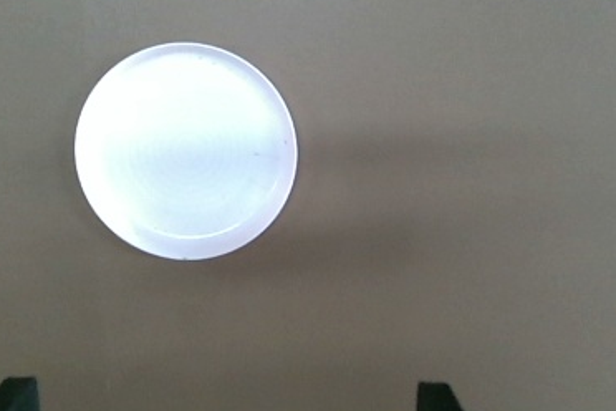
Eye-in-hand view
| the plate depth estimate (inches) | 21.7 |
| width across the plate (inches) | 7.3 |
